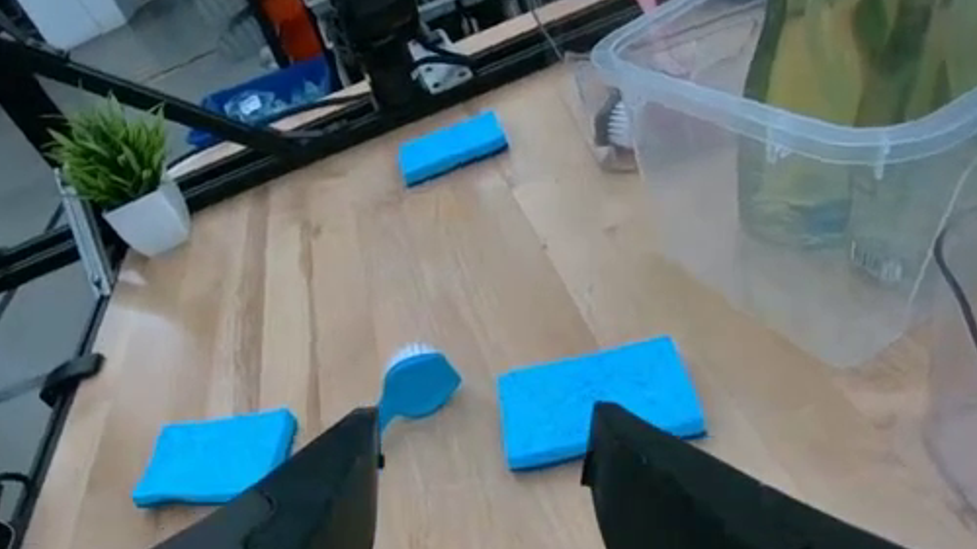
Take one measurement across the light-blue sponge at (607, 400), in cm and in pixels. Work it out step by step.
Physical span ≈ 10.2 cm
Opposite edges: (502, 422), (692, 384)
Apparent span = √((692 - 502)² + (422 - 384)²) = 194 px
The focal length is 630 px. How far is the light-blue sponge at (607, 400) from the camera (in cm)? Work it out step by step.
Depth = focal length · physical span / apparent span = 630 · 10.2 / 194 = 33.1 cm
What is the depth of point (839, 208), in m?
0.264
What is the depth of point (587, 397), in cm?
34.7
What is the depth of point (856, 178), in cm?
24.7
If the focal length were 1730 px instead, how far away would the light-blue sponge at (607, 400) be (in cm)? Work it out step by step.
Depth = focal length · physical span / apparent span = 1730 · 10.2 / 194 = 91.0 cm
